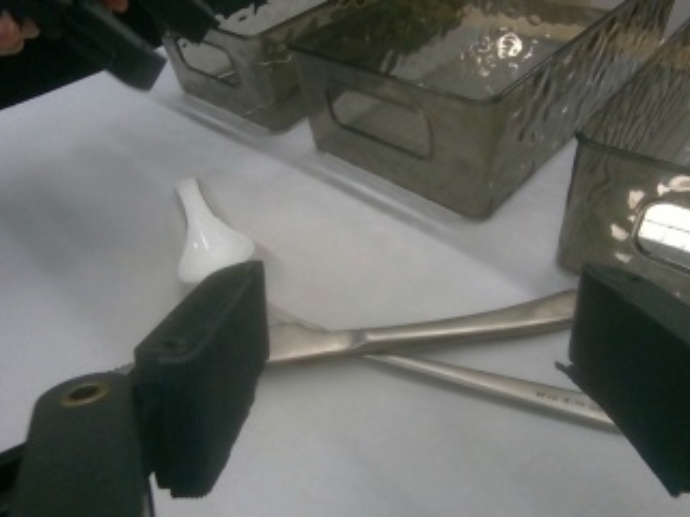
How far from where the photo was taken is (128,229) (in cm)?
31.7

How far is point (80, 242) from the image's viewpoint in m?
0.315

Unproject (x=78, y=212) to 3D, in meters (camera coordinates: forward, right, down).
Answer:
(0.340, -0.186, -0.033)

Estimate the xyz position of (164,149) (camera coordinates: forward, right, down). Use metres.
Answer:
(0.384, -0.143, -0.087)

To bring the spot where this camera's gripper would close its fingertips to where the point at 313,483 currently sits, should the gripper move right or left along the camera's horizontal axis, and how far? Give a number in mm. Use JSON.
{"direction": "left", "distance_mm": 28}

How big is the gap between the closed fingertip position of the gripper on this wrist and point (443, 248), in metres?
0.153

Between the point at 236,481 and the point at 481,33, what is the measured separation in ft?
1.404

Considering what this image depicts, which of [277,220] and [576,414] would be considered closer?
[576,414]

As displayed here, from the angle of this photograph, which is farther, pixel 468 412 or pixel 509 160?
pixel 509 160

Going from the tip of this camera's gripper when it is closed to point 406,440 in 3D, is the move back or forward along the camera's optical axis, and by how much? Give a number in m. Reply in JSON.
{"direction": "forward", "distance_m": 0.076}

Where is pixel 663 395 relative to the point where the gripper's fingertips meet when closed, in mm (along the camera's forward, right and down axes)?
(-40, 34, 15)

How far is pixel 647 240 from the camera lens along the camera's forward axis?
0.639 ft

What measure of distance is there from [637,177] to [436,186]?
0.379 feet

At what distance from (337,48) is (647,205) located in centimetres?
23.3

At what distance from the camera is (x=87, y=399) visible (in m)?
0.065

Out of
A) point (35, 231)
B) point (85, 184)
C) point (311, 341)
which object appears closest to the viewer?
point (311, 341)

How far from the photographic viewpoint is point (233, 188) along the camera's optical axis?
1.090 feet

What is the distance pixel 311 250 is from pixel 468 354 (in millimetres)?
111

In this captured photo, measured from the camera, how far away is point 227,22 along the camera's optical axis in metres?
0.457

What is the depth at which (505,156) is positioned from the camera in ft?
0.814

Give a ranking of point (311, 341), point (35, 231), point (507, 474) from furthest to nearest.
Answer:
1. point (35, 231)
2. point (311, 341)
3. point (507, 474)

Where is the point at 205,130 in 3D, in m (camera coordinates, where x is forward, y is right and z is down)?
(0.397, -0.115, -0.107)

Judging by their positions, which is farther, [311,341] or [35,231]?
[35,231]

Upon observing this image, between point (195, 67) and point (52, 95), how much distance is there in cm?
18.8

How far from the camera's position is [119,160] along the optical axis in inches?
15.09

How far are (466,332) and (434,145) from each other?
0.105 meters

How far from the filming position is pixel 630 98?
8.64 inches
